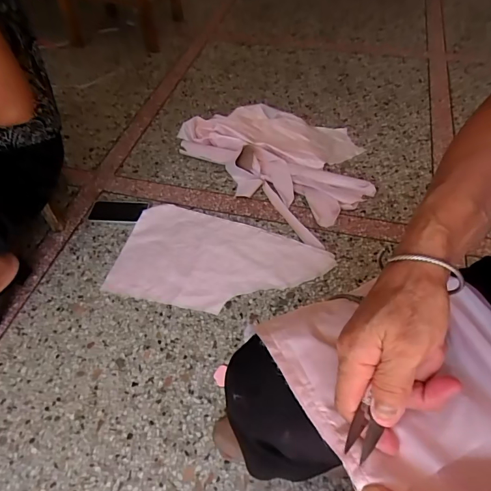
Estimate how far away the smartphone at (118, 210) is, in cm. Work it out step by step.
Edge pixels: (92, 207), (146, 209)
Actual span across the line of sight ≈ 15.5 cm
Span in pixels = sqrt((146 - 92)^2 + (209 - 207)^2) = 54 px
Focal length ≈ 380 px
Depth = focal length * actual span / span in pixels = 380 * 15.5 / 54 = 109.1 cm
